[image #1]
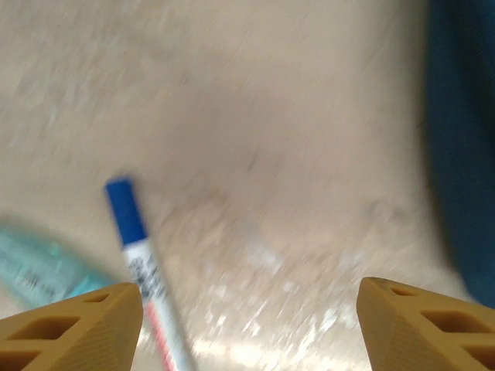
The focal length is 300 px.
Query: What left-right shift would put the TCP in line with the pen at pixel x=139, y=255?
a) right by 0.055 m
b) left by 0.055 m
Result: b
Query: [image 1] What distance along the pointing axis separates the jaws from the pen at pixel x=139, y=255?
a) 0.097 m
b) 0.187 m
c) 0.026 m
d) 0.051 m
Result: d
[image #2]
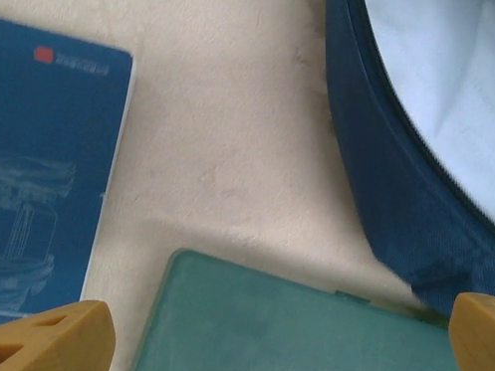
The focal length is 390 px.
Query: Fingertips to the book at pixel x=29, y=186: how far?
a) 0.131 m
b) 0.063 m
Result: a
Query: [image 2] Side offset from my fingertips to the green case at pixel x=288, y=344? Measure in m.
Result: Right by 0.003 m.
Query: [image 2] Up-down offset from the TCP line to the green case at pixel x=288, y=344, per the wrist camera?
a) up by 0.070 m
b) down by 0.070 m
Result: b
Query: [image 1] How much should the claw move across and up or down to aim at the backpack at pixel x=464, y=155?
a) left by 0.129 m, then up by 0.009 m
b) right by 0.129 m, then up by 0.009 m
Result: b
